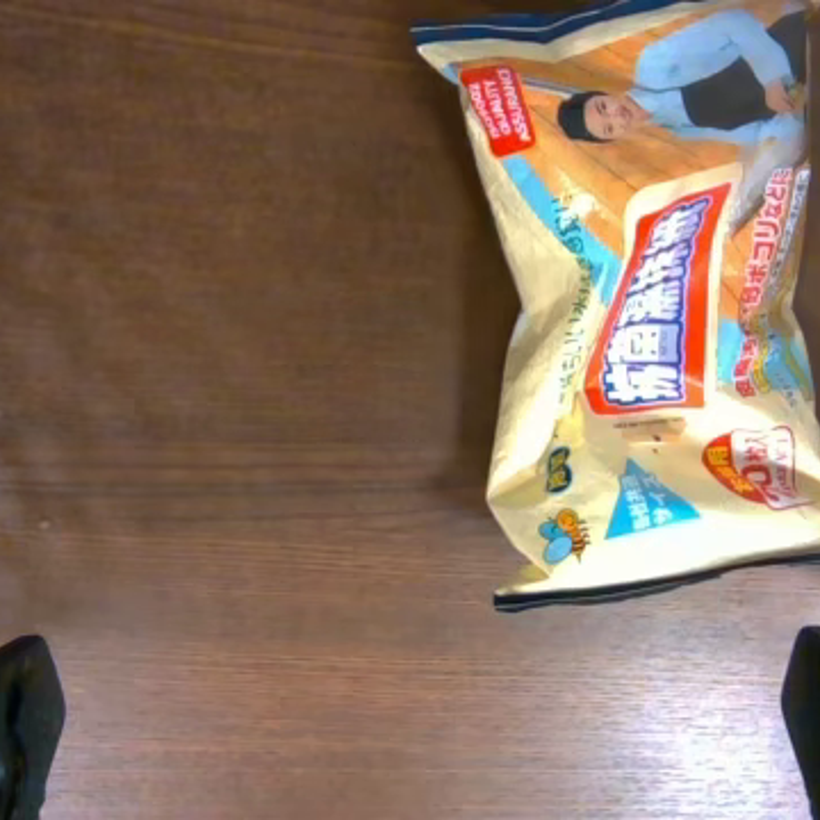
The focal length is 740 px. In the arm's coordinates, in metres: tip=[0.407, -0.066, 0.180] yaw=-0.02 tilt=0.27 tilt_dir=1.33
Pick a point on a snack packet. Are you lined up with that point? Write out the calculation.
Snack packet: pixel (661, 481)
Where the gripper would land: (396, 404)
Offset right in the picture ≈ 0.089 m
Offset up in the picture ≈ -0.020 m
Picture right, in the arm's axes = (cos(yaw), sin(yaw)) = (cos(-0.02), sin(-0.02)) = (1.000, -0.020)
Picture up, in the arm's axes = (-sin(yaw), cos(yaw)) = (0.020, 1.000)
Move = offset right × picture right + offset up × picture up = 0.089 × (1.000, -0.020) + (-0.020) × (0.020, 1.000) = (0.089, -0.022) m
Target = tip + move = (0.407, -0.066) + (0.089, -0.022) = (0.496, -0.088) m
Length of the move = √(0.089² + (-0.022)²) = 0.092 m
Lined up (within 0.02 m)? 0.092 ≥ 0.02, so no
